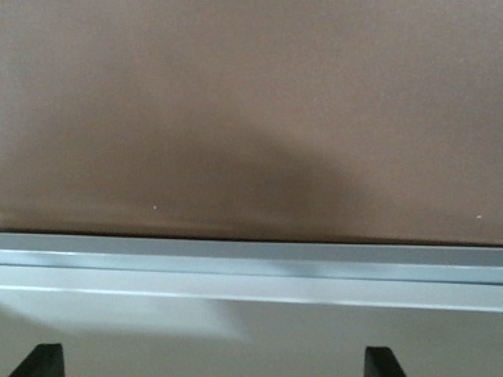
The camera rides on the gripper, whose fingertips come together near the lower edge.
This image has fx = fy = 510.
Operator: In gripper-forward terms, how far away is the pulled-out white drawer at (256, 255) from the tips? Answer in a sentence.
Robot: In the pointing direction, the distance still to close between the jaws and the pulled-out white drawer at (256, 255) is 0.032m.
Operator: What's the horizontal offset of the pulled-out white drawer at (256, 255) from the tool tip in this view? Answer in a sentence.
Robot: Compared with the fingertips, the pulled-out white drawer at (256, 255) sits off to the side by 0.014m right.
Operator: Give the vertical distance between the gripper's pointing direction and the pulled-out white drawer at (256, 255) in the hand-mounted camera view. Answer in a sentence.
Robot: In the end effector frame, the vertical misalignment between the approach axis and the pulled-out white drawer at (256, 255) is 0.032m up.
